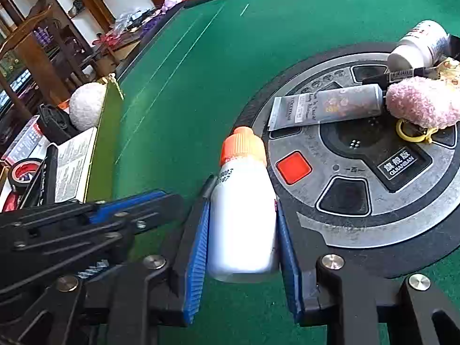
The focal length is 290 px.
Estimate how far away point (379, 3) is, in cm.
32.5
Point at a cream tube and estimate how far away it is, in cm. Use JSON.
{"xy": [326, 105], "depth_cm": 22.4}
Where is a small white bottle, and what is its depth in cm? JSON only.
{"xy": [418, 46], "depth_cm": 19.8}
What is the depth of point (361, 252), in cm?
15.3
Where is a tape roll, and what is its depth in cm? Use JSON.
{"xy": [24, 173], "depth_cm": 29.4}
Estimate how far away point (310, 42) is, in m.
0.325
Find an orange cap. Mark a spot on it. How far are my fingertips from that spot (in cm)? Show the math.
Where the fingertips would meet: at (242, 215), depth ≈ 12.9 cm
Orange cap: at (244, 145), depth ≈ 13.2 cm
Forward = object depth - fingertip depth = 13.2 - 12.9 = 0.3 cm
Right of the fingertips ≈ 0.1 cm
Down from the fingertips ≈ -3.2 cm
Straight-line distance = sqrt(forward^2 + right^2 + down^2) = sqrt(0.3^2 + 0.1^2 + (-3.2)^2) = 3.2 cm
